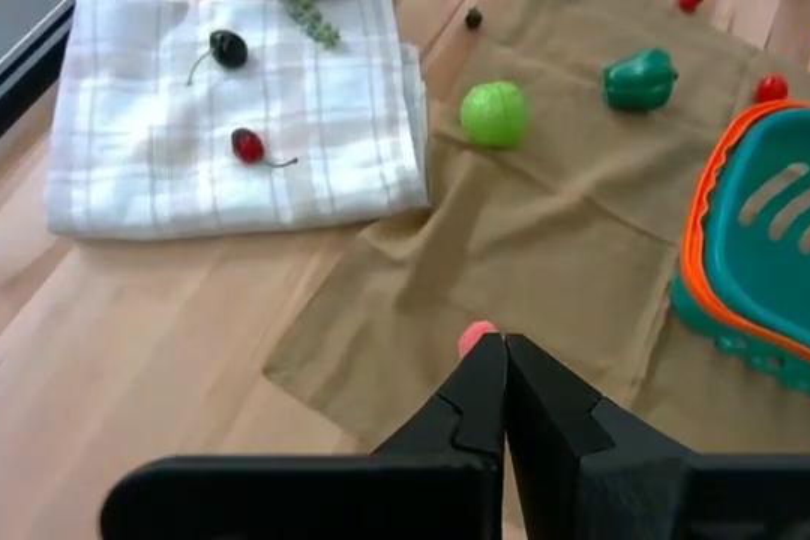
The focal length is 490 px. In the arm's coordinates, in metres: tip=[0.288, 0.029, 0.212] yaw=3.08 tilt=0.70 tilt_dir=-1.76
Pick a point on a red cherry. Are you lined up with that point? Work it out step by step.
Red cherry: at (771, 87)
Going straight down, the gripper lands at: (448, 417)
Error right in the picture ≈ 0.274 m
Error up in the picture ≈ 0.272 m
Picture right, in the arm's axes = (cos(yaw), sin(yaw)) = (cos(3.08), sin(3.08)) = (-0.998, 0.062)
Picture up, in the arm's axes = (-sin(yaw), cos(yaw)) = (-0.062, -0.998)
Move = error right × picture right + error up × picture up = 0.274 × (-0.998, 0.062) + 0.272 × (-0.062, -0.998) = (-0.290, -0.254) m
New position = tip + move = (0.288, 0.029) + (-0.290, -0.254) = (-0.002, -0.225) m
Distance to move = √((-0.290)² + (-0.254)²) = 0.386 m
Lined up (within 0.02 m)? 0.386 ≥ 0.02, so no
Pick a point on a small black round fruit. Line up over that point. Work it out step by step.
Small black round fruit: at (474, 24)
Going straight down, the gripper lands at: (448, 417)
Error right in the picture ≈ 0.018 m
Error up in the picture ≈ 0.325 m
Picture right, in the arm's axes = (cos(yaw), sin(yaw)) = (cos(3.08), sin(3.08)) = (-0.998, 0.062)
Picture up, in the arm's axes = (-sin(yaw), cos(yaw)) = (-0.062, -0.998)
Move = error right × picture right + error up × picture up = 0.018 × (-0.998, 0.062) + 0.325 × (-0.062, -0.998) = (-0.038, -0.323) m
New position = tip + move = (0.288, 0.029) + (-0.038, -0.323) = (0.250, -0.294) m
Distance to move = √((-0.038)² + (-0.323)²) = 0.325 m
Already lined up (within 0.02 m)? 0.325 ≥ 0.02, so no
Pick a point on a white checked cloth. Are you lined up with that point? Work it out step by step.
White checked cloth: at (149, 180)
Going straight down, the gripper lands at: (448, 417)
Error right in the picture ≈ -0.203 m
Error up in the picture ≈ 0.148 m
Picture right, in the arm's axes = (cos(yaw), sin(yaw)) = (cos(3.08), sin(3.08)) = (-0.998, 0.062)
Picture up, in the arm's axes = (-sin(yaw), cos(yaw)) = (-0.062, -0.998)
Move = error right × picture right + error up × picture up = -0.203 × (-0.998, 0.062) + 0.148 × (-0.062, -0.998) = (0.193, -0.160) m
New position = tip + move = (0.288, 0.029) + (0.193, -0.160) = (0.481, -0.131) m
Distance to move = √(0.193² + (-0.160)²) = 0.251 m
Lined up (within 0.02 m)? 0.251 ≥ 0.02, so no
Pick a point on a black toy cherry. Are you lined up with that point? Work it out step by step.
Black toy cherry: at (228, 45)
Going straight down, the gripper lands at: (448, 417)
Error right in the picture ≈ -0.164 m
Error up in the picture ≈ 0.250 m
Picture right, in the arm's axes = (cos(yaw), sin(yaw)) = (cos(3.08), sin(3.08)) = (-0.998, 0.062)
Picture up, in the arm's axes = (-sin(yaw), cos(yaw)) = (-0.062, -0.998)
Move = error right × picture right + error up × picture up = -0.164 × (-0.998, 0.062) + 0.250 × (-0.062, -0.998) = (0.148, -0.260) m
New position = tip + move = (0.288, 0.029) + (0.148, -0.260) = (0.436, -0.231) m
Distance to move = √(0.148² + (-0.260)²) = 0.299 m
Lined up (within 0.02 m)? 0.299 ≥ 0.02, so no
